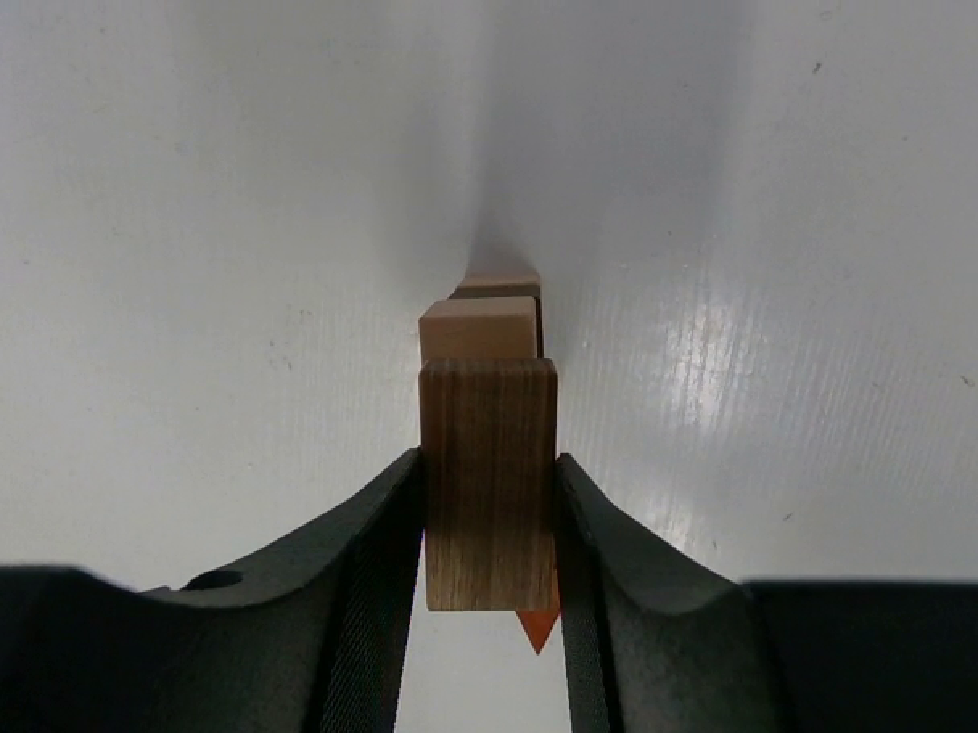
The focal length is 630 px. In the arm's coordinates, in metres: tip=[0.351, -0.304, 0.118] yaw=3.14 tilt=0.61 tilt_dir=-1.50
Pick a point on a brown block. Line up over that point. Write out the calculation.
Brown block: at (486, 421)
Going straight down, the gripper lands at: (487, 464)
Gap right in the image ~ 0.000 m
Gap up in the image ~ 0.013 m
Image right, in the arm's axes = (cos(yaw), sin(yaw)) = (cos(3.14), sin(3.14)) = (-1.000, 0.002)
Image up, in the arm's axes = (-sin(yaw), cos(yaw)) = (-0.002, -1.000)
Move = gap right * image right + gap up * image up = 0.000 * (-1.000, 0.002) + 0.013 * (-0.002, -1.000) = (0.000, -0.013) m
New position = tip + move = (0.351, -0.304) + (0.000, -0.013) = (0.351, -0.317) m
Distance to move = sqrt(0.000**2 + (-0.013)**2) = 0.013 m
Lined up already (within 0.02 m)? 0.013 < 0.02, so yes
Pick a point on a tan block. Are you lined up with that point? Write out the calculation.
Tan block: at (478, 330)
Going straight down, the gripper lands at: (487, 464)
Gap right in the image ~ -0.004 m
Gap up in the image ~ 0.029 m
Image right, in the arm's axes = (cos(yaw), sin(yaw)) = (cos(3.14), sin(3.14)) = (-1.000, 0.002)
Image up, in the arm's axes = (-sin(yaw), cos(yaw)) = (-0.002, -1.000)
Move = gap right * image right + gap up * image up = -0.004 * (-1.000, 0.002) + 0.029 * (-0.002, -1.000) = (0.004, -0.029) m
New position = tip + move = (0.351, -0.304) + (0.004, -0.029) = (0.355, -0.333) m
Distance to move = sqrt(0.004**2 + (-0.029)**2) = 0.029 m
Lined up (within 0.02 m)? 0.029 >= 0.02, so no
